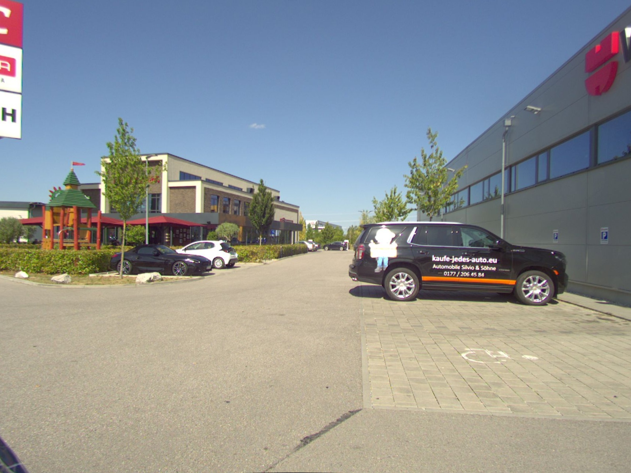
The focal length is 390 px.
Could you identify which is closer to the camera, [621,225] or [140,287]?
[621,225]

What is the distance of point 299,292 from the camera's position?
11.3 m

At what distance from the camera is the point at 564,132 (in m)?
12.3

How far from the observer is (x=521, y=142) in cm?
1549

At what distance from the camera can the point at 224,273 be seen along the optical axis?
18.1 metres

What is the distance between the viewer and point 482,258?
9.53 m

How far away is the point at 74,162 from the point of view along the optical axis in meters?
20.7

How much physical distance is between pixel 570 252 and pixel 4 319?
14.1m

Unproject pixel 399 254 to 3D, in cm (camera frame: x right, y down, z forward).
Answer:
(206, 44, 986)

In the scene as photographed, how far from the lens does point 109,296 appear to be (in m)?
10.6

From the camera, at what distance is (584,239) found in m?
11.3

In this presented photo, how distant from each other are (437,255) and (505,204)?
8.91 meters

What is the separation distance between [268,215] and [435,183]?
19117 mm

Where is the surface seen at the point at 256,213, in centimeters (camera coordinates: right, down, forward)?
(-464, -173, 3047)

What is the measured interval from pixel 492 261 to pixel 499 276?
414mm

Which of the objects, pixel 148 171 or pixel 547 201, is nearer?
pixel 547 201

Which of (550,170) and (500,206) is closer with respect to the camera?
(550,170)

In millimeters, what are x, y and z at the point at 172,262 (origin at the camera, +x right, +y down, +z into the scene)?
(-5790, 1028, 15649)

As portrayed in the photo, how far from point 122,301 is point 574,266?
11703mm

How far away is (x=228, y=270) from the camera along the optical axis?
20.2 m

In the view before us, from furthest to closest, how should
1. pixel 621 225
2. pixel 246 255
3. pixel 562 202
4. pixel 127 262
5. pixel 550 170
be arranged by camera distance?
pixel 246 255, pixel 127 262, pixel 550 170, pixel 562 202, pixel 621 225

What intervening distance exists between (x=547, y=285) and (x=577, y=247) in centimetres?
290

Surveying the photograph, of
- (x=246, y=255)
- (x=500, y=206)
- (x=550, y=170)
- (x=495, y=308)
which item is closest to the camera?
(x=495, y=308)
